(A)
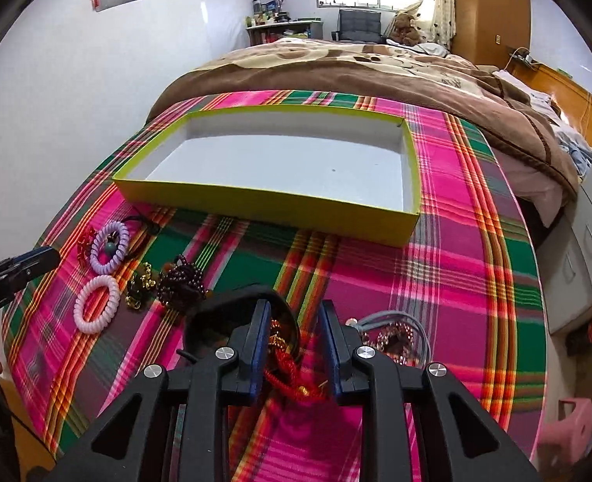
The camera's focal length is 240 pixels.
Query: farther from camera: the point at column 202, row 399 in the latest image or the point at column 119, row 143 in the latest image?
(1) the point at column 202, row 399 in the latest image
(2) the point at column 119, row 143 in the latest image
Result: (2) the point at column 119, row 143 in the latest image
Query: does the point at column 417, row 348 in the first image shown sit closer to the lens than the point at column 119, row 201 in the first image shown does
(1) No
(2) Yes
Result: (2) Yes
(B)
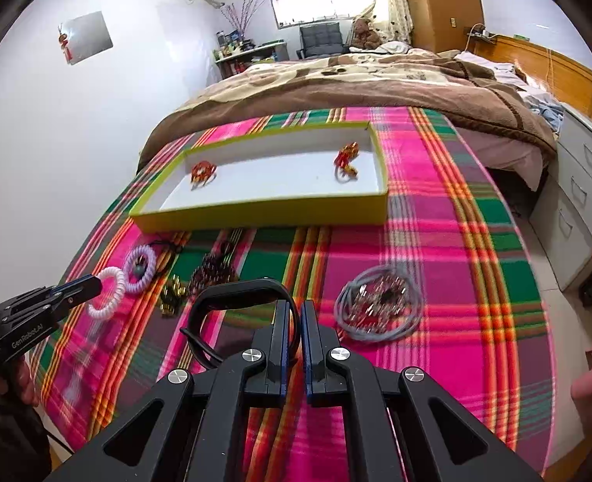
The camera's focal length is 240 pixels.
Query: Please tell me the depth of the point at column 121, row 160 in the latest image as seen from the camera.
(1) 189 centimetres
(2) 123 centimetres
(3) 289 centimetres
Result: (2) 123 centimetres
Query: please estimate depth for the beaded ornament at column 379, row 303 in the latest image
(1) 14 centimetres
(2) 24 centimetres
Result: (1) 14 centimetres
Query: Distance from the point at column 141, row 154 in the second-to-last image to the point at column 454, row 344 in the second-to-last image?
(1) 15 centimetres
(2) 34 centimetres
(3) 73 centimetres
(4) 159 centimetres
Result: (2) 34 centimetres
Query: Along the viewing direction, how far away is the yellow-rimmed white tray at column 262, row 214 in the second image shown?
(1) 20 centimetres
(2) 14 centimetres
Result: (1) 20 centimetres
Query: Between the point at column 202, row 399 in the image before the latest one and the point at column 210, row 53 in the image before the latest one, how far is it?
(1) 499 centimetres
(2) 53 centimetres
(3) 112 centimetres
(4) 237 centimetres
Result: (4) 237 centimetres
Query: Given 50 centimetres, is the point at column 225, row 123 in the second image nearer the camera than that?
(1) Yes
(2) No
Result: (2) No
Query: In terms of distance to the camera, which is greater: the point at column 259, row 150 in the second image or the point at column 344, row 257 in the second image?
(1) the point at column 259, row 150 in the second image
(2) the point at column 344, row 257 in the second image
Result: (1) the point at column 259, row 150 in the second image
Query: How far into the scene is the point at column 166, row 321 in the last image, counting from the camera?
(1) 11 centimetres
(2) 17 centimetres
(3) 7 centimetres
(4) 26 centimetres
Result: (2) 17 centimetres
